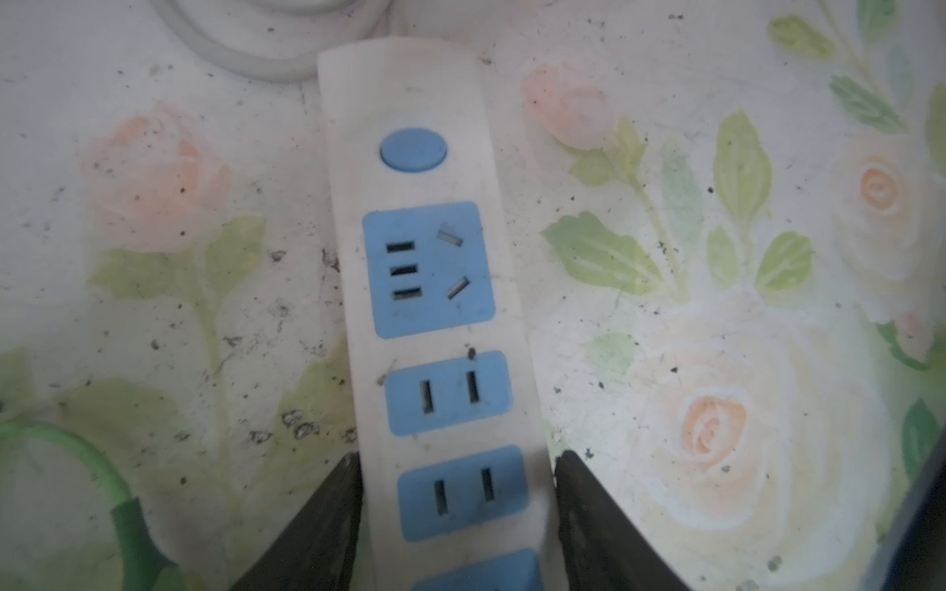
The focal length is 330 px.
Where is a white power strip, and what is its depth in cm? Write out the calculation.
Location: (430, 286)
Opposite edges: (347, 329), (520, 308)
Span in the image = √((520 - 347)² + (329 - 308)²) = 174 px
True span ≈ 4.6 cm
Distance = focal length × true span / span in the image = 330 × 4.6 / 174 = 8.7 cm
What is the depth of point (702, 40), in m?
0.164
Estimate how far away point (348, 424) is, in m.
0.111
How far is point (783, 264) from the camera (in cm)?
15.0
